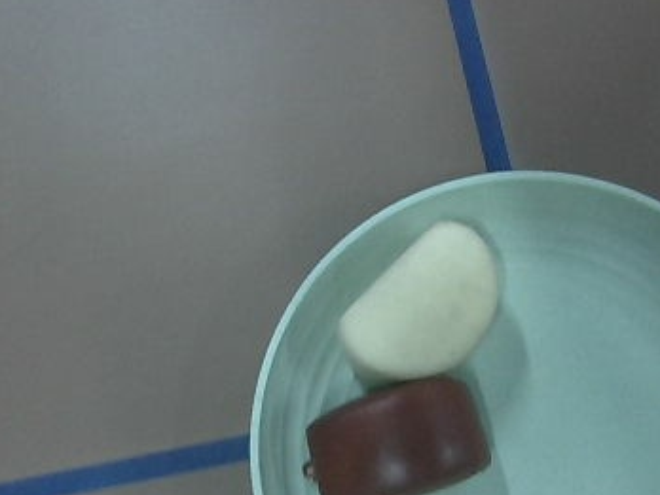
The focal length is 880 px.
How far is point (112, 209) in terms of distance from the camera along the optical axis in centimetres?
37.0

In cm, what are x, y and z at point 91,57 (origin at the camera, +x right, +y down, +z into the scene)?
(-10.4, -8.3, 39.2)

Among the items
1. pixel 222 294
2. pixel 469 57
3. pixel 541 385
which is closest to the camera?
pixel 541 385

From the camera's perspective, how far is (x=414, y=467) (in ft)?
0.956

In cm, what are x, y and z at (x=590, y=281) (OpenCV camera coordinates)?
(10.0, 1.3, 33.9)

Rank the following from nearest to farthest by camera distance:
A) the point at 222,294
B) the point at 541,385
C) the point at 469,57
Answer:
the point at 541,385
the point at 222,294
the point at 469,57

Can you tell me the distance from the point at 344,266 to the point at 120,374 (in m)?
0.101

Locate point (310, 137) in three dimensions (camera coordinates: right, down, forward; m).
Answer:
(-0.008, -0.046, 0.373)

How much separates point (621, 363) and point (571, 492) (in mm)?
52

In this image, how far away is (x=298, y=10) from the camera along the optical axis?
392mm

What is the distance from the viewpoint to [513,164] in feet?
1.191

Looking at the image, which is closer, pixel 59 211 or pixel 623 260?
pixel 623 260

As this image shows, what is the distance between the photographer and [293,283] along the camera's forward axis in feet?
1.163

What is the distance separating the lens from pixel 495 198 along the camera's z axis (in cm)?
33.5

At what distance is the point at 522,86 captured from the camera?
0.373 meters

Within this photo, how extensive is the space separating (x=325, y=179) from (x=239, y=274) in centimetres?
5.3

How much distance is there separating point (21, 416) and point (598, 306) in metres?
0.231

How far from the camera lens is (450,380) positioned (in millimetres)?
308

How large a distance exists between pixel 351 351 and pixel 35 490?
5.34 inches

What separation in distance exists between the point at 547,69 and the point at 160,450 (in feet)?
0.730

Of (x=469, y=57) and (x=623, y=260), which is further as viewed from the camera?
(x=469, y=57)

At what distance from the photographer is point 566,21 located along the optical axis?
380 millimetres

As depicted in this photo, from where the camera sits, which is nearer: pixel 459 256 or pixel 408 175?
pixel 459 256
